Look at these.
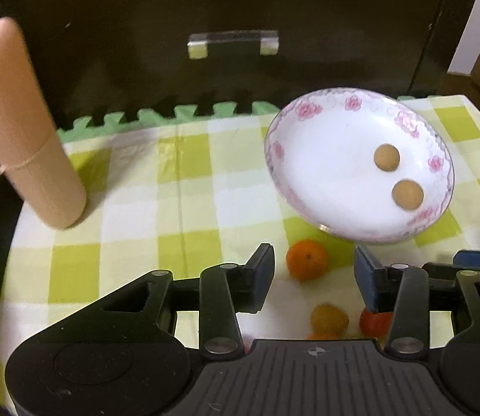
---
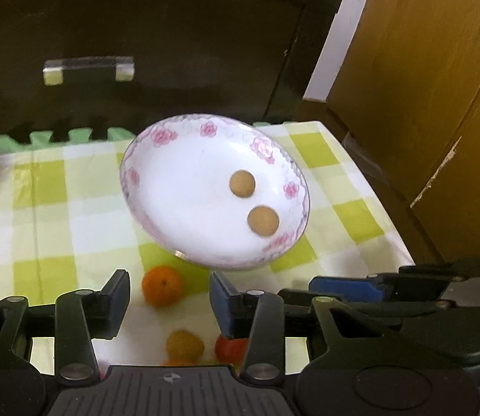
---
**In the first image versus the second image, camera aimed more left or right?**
left

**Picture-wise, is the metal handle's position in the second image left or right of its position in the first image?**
left

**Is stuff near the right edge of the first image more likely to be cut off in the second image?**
no

